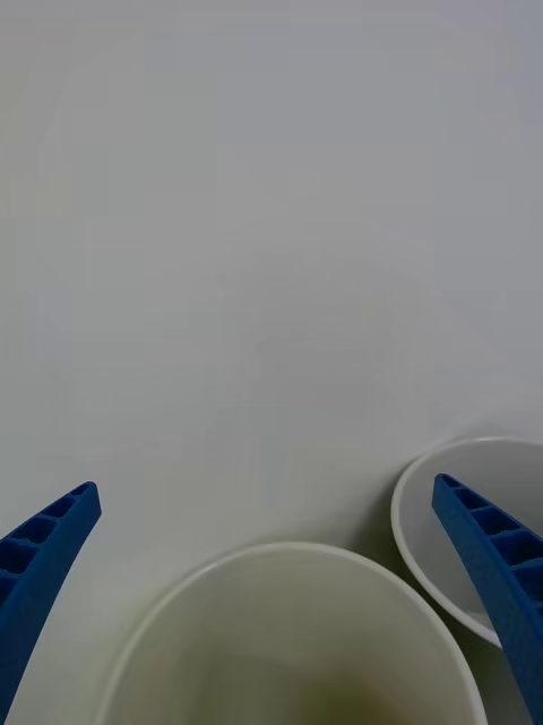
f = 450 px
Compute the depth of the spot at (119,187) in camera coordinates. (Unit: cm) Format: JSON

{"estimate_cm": 24}

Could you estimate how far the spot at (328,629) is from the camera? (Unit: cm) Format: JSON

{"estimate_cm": 34}

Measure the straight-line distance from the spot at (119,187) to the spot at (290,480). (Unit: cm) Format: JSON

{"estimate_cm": 23}

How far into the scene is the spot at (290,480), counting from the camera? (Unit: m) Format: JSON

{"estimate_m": 0.33}

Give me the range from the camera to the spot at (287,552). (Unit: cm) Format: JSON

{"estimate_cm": 33}

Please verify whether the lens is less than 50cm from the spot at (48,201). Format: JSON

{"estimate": true}

